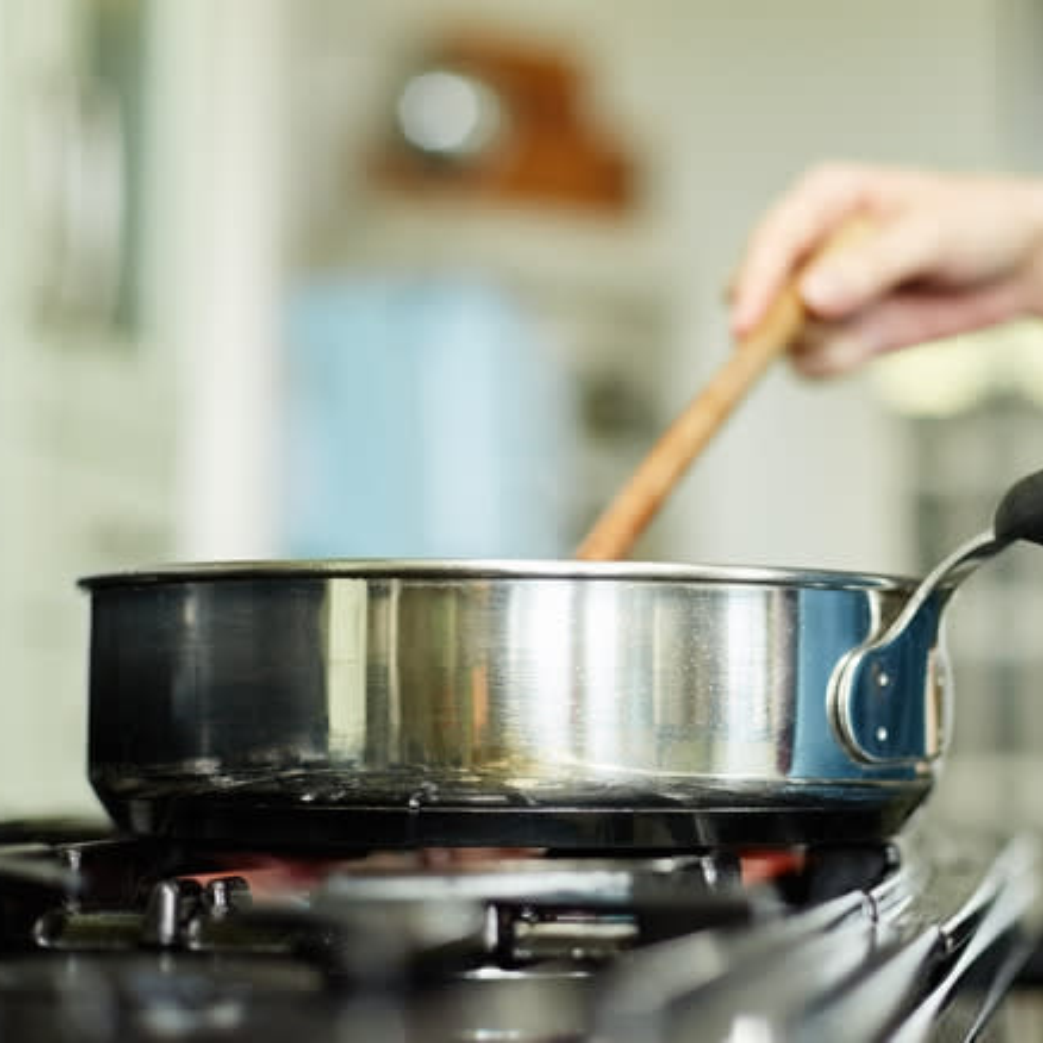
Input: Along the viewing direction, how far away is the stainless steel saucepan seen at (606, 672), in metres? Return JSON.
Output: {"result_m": 0.738}
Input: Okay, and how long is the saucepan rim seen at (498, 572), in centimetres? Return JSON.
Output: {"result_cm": 22.2}
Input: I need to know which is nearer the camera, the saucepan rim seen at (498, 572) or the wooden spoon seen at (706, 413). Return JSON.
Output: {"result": "saucepan rim"}
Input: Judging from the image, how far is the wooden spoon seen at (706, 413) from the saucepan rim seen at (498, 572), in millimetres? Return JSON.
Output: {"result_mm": 252}
